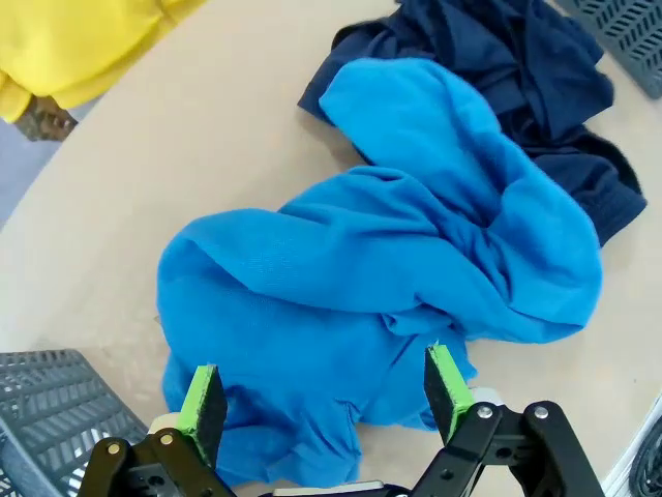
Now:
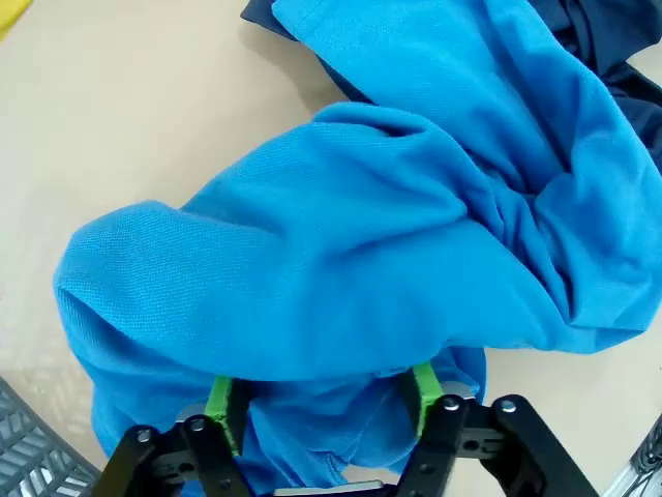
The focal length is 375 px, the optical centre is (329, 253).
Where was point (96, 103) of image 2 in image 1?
[189, 155]
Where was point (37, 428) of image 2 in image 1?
[108, 393]
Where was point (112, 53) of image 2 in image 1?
[200, 120]
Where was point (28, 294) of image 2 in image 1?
[120, 287]
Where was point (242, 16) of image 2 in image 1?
[298, 104]
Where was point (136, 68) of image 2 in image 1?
[219, 134]
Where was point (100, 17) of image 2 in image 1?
[190, 90]
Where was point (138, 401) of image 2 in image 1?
[217, 346]
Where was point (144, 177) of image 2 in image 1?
[224, 211]
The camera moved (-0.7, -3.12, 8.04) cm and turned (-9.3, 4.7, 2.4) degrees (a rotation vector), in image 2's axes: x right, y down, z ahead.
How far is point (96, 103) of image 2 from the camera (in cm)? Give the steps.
In image 1: (189, 155)
Lens distortion: too large to triangulate
Estimated depth: about 16.5 cm
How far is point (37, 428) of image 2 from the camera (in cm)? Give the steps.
In image 1: (108, 393)
Lens distortion: too large to triangulate
Estimated depth: about 16.3 cm
